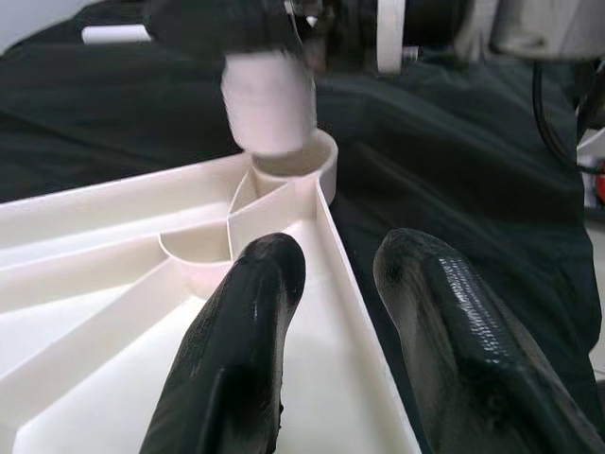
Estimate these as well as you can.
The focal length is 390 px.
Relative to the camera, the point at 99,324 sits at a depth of 17.7 cm.
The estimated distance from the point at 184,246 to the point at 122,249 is 3.2 cm.
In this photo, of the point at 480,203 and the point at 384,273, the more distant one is the point at 480,203.
